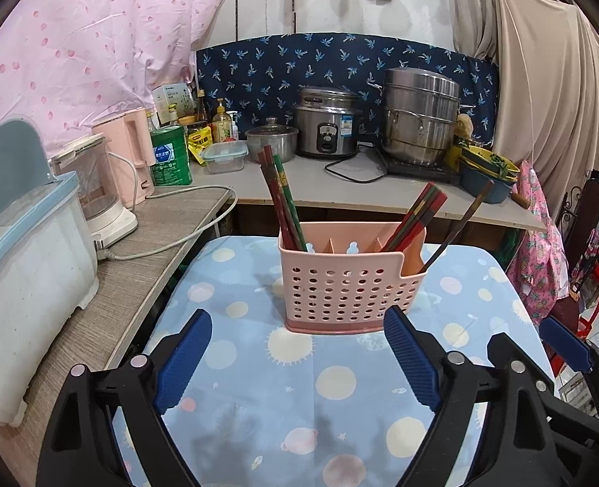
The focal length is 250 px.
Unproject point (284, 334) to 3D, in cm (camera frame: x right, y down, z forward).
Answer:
(-2.1, 13.1, 33.2)

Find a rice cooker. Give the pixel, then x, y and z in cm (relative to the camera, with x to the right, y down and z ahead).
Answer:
[327, 122], at (9.5, -40.5, 74.7)

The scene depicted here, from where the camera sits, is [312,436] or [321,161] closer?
[312,436]

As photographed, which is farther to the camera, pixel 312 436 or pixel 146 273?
pixel 146 273

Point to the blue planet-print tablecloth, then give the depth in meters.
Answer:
(327, 381), 0.272 meters

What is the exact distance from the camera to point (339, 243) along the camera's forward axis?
31.9 centimetres

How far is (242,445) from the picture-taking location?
0.657 ft

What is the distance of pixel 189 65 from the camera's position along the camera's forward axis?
826 mm

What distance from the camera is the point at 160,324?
0.332m

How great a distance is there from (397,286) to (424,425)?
0.613ft

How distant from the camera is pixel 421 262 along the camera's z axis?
298 millimetres

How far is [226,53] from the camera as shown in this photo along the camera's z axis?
82.9cm

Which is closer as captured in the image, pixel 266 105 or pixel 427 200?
pixel 427 200

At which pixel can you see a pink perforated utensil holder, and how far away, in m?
(347, 288), 0.280 m

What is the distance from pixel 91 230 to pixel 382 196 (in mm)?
709

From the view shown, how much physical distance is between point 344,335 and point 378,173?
0.600 meters

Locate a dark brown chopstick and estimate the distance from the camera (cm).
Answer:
(459, 228), 23.7 cm

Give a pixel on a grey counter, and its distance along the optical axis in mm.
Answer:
[335,185], 666 mm

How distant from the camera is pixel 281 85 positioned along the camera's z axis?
924 millimetres

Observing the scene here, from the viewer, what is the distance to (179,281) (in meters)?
0.418

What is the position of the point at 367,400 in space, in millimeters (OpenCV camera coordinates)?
(83, 192, 246)

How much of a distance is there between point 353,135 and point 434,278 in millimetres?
609

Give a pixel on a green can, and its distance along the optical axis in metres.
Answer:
[170,154], 0.581 metres
